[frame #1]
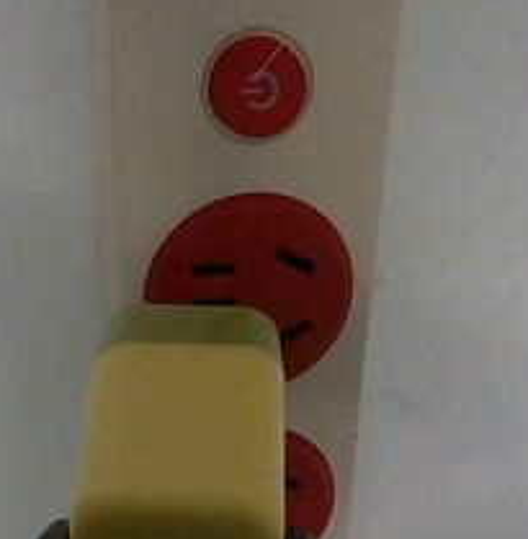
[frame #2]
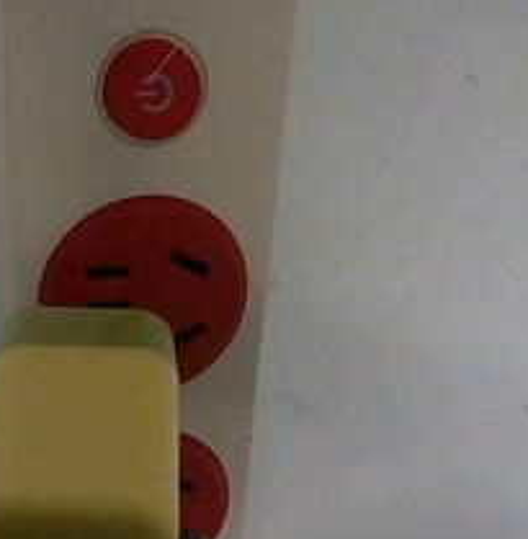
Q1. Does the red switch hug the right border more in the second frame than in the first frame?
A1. No.

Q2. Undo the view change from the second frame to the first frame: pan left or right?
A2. Right.

